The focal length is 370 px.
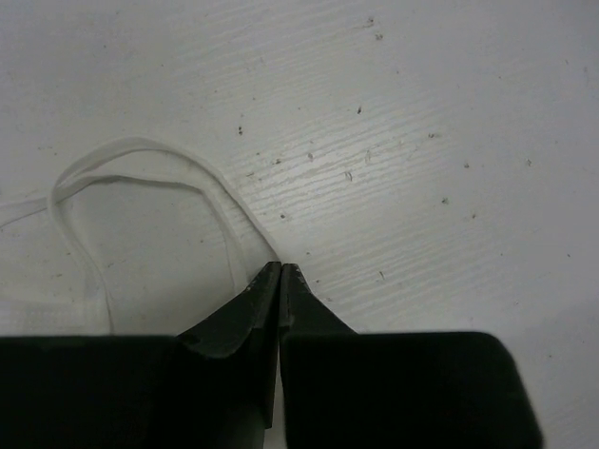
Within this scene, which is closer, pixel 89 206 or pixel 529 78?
pixel 89 206

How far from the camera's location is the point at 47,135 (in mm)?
146

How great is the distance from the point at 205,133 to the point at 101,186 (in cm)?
4.7

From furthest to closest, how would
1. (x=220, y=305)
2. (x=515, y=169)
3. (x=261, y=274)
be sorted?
(x=515, y=169) → (x=220, y=305) → (x=261, y=274)

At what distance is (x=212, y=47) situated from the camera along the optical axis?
0.16 meters

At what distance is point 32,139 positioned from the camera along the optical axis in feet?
0.47

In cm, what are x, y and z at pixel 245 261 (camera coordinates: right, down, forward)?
(-2.2, 1.5, 15.3)

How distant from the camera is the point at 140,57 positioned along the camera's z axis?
0.15 m

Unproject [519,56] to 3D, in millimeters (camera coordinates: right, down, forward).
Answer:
(103, -79, 176)

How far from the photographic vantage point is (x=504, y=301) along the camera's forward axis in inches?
6.56

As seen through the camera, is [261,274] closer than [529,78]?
Yes

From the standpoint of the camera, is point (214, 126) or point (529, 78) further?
point (529, 78)

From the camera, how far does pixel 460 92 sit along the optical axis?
17.0 cm

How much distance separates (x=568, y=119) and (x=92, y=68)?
0.21 metres

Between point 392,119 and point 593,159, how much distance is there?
3.97 inches

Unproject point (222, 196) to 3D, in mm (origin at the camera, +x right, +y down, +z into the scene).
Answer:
(-32, -12, 153)

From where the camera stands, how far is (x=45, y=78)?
0.482 feet

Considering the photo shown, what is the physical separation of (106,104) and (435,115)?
0.463ft

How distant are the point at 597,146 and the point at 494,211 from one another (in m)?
0.06

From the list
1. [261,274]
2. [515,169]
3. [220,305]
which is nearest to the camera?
[261,274]

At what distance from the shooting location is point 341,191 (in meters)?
0.16

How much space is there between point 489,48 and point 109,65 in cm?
16.9

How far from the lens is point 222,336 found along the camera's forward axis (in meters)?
0.08
